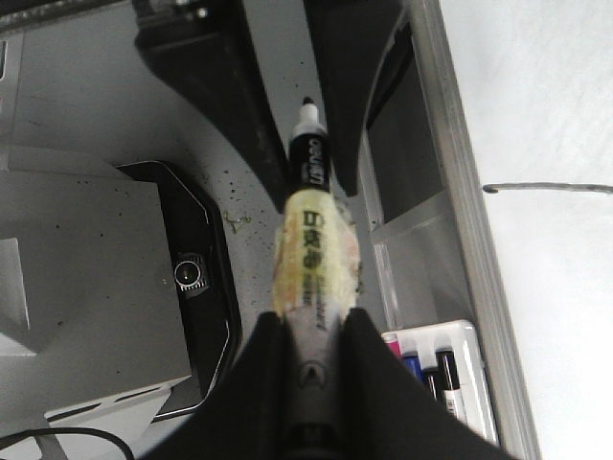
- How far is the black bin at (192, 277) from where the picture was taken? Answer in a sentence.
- The camera is separated from the black bin at (192, 277) by 910 millimetres.
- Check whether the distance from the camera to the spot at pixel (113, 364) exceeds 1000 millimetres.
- No.
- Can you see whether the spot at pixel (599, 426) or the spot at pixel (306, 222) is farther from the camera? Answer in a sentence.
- Of the spot at pixel (599, 426) and the spot at pixel (306, 222), the more distant from the viewpoint is the spot at pixel (599, 426).
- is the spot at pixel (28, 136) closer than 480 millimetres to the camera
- No.
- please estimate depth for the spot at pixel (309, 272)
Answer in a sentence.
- In this image, the depth of the spot at pixel (309, 272) is roughly 118 millimetres.
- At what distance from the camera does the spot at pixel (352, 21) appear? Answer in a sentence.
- The distance between the camera and the spot at pixel (352, 21) comes out to 108 millimetres.
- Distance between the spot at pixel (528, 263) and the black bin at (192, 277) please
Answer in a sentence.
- The vector from the spot at pixel (528, 263) to the black bin at (192, 277) has a length of 746 millimetres.
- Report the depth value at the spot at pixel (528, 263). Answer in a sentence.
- The camera is separated from the spot at pixel (528, 263) by 254 millimetres.
